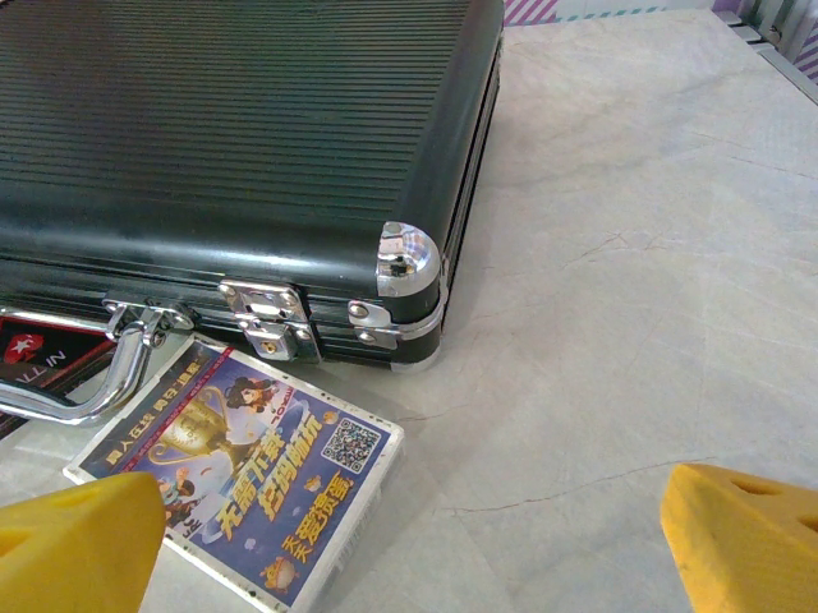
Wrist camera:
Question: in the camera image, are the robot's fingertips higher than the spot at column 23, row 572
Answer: Yes.

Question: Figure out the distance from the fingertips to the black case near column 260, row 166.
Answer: The gap is 0.121 m.

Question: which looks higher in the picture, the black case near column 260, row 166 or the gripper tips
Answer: In the picture, the black case near column 260, row 166 appears higher than the gripper tips.

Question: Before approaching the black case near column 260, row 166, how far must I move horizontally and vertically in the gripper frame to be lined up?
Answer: Go 0.050 m to the left and 0.041 m up.

